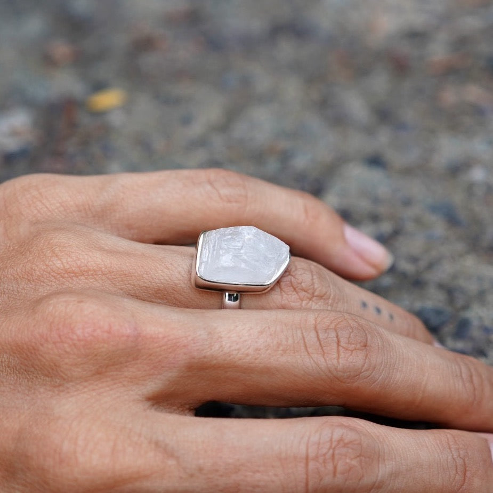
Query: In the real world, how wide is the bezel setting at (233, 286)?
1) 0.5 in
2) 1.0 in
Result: 1
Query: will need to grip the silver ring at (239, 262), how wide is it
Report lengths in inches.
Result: 0.8 in
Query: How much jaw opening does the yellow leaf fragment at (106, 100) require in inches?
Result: 0.3 in
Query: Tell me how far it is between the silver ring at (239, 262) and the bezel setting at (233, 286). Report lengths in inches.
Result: 0.2 in
